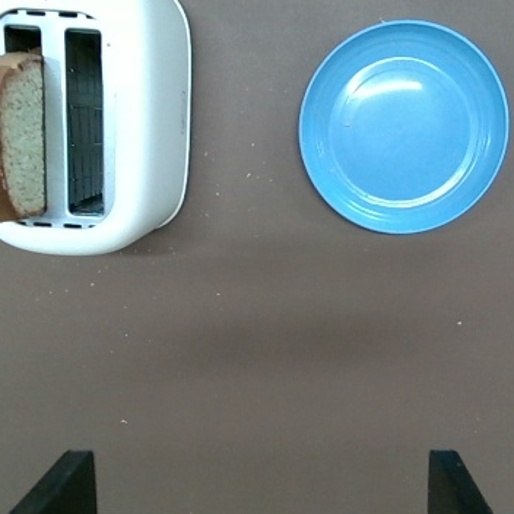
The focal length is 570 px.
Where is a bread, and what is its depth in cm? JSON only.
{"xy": [5, 97], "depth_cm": 33.5}
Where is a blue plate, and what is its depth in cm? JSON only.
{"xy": [403, 129], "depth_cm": 54.8}
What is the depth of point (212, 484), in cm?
63.6
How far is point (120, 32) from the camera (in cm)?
38.5
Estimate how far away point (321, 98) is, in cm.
53.4
